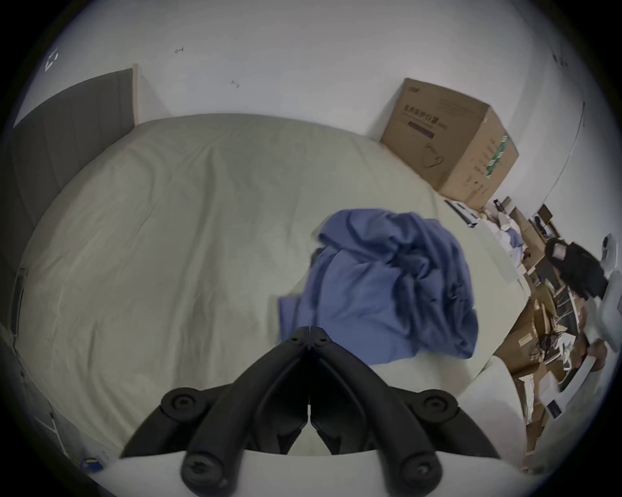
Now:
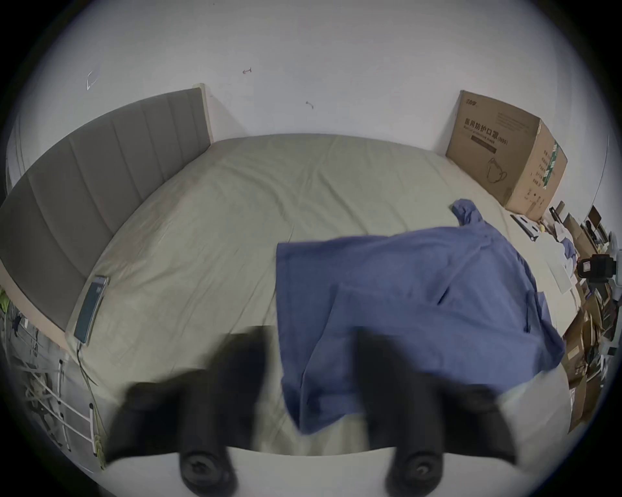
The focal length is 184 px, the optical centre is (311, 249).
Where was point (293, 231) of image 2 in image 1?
[150, 212]
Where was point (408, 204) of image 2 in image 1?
[299, 180]
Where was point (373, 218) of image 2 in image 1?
[243, 194]
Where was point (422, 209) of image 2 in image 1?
[317, 185]
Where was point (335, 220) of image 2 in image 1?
[196, 198]
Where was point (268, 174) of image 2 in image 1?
[161, 155]
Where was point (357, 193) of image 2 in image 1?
[240, 169]
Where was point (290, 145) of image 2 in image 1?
[202, 125]
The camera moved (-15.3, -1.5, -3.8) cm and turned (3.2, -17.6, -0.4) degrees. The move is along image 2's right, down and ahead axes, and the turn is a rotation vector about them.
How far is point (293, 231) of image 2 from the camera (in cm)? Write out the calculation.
Match in image 1: (150, 212)
Lens distortion: too large to triangulate
Depth by eye ≈ 33.9 cm
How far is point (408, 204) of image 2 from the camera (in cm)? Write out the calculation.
Match in image 1: (299, 180)
Lens distortion: too large to triangulate
Depth by eye ≈ 42.0 cm
